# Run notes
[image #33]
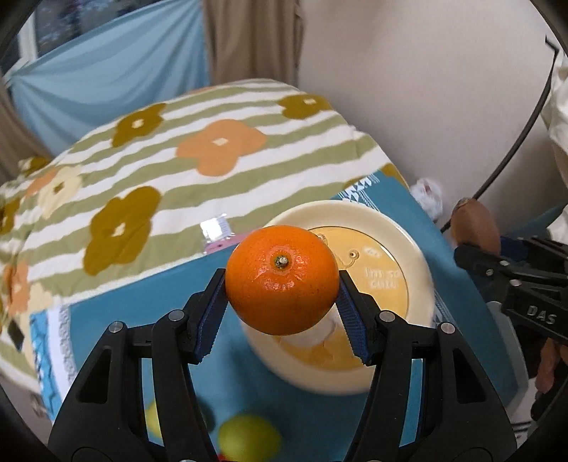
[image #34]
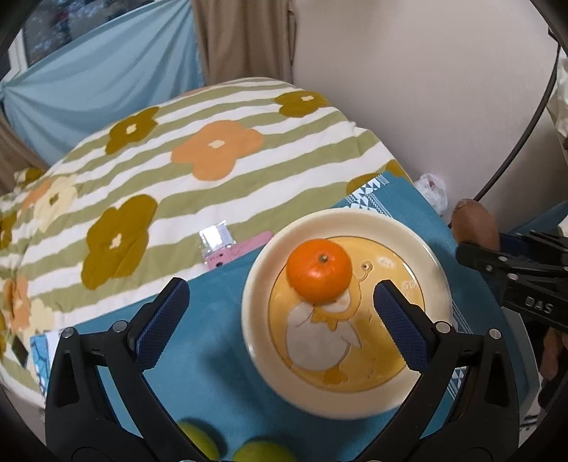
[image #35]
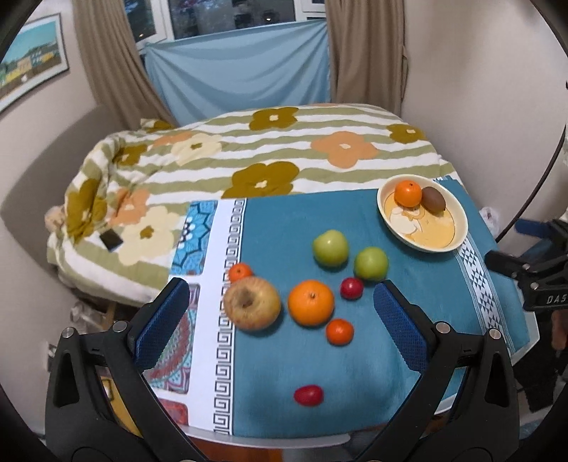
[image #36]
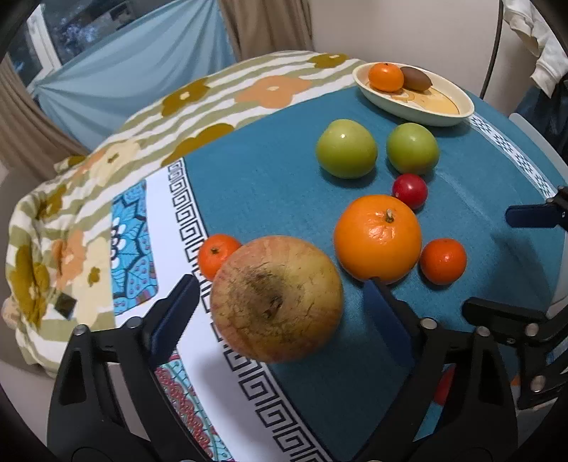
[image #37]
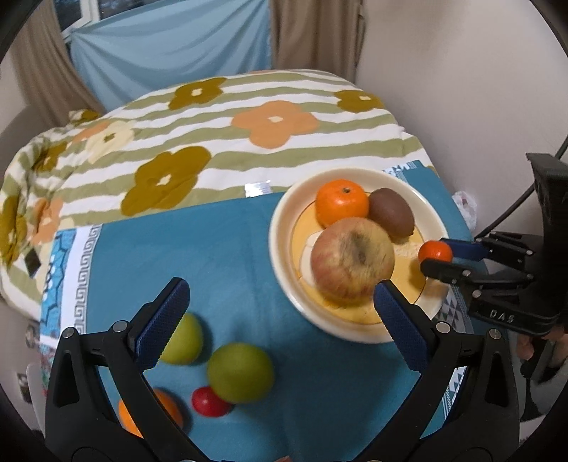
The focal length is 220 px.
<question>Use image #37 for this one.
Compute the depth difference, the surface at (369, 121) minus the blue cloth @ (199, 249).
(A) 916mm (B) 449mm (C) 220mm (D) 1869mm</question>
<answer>(B)</answer>
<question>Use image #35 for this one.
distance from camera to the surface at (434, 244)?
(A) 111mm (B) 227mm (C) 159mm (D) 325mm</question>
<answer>(D)</answer>
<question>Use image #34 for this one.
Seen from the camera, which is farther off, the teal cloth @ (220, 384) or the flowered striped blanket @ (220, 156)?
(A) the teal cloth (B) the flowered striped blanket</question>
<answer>(B)</answer>
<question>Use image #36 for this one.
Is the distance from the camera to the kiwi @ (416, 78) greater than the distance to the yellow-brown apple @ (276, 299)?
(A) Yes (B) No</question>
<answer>(A)</answer>
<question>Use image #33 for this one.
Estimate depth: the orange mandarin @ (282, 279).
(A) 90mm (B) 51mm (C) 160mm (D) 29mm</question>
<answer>(A)</answer>
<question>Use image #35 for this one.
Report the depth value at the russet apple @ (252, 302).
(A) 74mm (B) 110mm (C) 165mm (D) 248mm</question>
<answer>(D)</answer>
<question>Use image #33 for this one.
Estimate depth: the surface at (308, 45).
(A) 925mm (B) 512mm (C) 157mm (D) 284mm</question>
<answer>(A)</answer>
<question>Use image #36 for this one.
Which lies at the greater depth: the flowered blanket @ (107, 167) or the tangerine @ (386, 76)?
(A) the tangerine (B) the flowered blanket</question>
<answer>(B)</answer>
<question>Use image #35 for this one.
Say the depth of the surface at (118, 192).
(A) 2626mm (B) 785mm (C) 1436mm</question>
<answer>(B)</answer>
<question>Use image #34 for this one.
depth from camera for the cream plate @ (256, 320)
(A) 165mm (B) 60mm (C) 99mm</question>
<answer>(A)</answer>
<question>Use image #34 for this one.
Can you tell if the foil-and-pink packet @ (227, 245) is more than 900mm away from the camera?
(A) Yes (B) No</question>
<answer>(B)</answer>
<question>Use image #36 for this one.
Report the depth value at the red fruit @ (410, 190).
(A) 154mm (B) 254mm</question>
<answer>(A)</answer>
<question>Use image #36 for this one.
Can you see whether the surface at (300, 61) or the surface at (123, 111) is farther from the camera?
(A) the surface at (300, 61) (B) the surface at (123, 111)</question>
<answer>(B)</answer>
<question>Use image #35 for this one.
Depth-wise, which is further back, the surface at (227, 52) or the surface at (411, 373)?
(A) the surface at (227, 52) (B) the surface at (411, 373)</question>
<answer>(A)</answer>
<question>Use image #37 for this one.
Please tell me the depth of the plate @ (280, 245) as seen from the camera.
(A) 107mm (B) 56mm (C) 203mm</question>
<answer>(C)</answer>
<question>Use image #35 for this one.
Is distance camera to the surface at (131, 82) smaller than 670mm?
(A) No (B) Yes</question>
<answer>(A)</answer>
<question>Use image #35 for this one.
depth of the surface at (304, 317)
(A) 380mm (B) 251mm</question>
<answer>(B)</answer>
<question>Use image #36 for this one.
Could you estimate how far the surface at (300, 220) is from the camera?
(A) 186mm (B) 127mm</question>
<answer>(A)</answer>
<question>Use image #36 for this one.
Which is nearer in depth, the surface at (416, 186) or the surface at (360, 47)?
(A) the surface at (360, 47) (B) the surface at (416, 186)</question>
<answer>(B)</answer>
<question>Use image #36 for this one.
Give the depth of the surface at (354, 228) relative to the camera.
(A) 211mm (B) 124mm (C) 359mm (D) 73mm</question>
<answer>(B)</answer>
